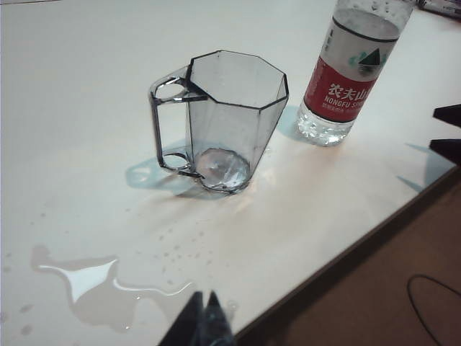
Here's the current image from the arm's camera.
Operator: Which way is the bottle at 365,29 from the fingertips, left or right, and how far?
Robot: 11.7 centimetres to the right or so.
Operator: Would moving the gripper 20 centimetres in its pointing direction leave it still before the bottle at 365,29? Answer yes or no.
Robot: Yes.
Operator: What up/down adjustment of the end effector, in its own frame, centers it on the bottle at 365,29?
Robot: Move 5.1 centimetres up.
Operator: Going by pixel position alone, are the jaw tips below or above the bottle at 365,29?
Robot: The jaw tips appear below the bottle at 365,29 in the camera image.
